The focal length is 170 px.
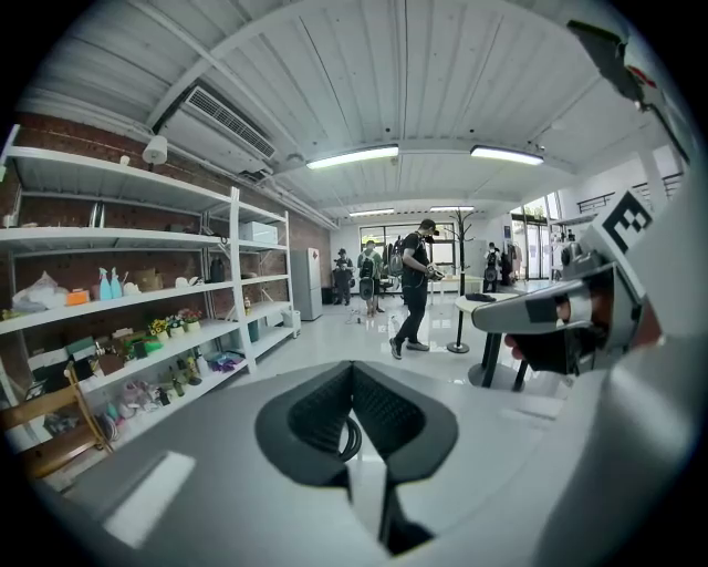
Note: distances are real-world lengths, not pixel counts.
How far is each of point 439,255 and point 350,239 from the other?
3.052m

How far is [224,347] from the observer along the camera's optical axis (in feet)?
5.562

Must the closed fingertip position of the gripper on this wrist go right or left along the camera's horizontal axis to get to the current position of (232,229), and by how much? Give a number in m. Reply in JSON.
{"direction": "left", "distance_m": 1.143}

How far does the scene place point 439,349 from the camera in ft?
6.024

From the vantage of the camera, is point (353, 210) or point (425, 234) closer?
point (425, 234)

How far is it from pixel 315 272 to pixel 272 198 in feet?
5.493

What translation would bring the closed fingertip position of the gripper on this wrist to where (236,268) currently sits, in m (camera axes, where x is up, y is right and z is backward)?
(0.227, -1.116, -1.288)

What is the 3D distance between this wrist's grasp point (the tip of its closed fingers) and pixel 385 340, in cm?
228.3

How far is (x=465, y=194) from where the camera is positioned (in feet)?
10.815

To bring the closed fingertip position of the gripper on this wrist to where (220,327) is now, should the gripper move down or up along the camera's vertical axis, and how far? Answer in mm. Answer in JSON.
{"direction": "down", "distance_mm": 319}

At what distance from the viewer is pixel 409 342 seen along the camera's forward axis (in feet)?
6.292

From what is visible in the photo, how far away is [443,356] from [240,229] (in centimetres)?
276.8

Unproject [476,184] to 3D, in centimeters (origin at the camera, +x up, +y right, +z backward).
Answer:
(228.0, 273.0, -289.8)

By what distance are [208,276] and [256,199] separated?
5.091ft

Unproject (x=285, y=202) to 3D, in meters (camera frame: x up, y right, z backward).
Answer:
(1.599, -1.269, -2.845)

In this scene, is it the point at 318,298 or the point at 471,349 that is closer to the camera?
the point at 471,349

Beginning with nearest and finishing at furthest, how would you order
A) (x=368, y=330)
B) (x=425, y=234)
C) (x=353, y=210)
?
(x=425, y=234)
(x=368, y=330)
(x=353, y=210)

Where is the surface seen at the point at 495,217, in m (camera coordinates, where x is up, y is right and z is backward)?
(2.330, 4.760, -4.421)

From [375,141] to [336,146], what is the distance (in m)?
0.537

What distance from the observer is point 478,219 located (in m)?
4.598

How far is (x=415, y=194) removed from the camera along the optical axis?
351.8cm

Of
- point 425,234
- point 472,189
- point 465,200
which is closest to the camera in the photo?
point 425,234

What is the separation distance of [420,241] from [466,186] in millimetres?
2983

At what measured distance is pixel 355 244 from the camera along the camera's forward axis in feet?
17.902

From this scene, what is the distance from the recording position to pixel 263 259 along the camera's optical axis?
233.9 centimetres

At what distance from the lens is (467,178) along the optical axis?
2.723m

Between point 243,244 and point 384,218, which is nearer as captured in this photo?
point 243,244
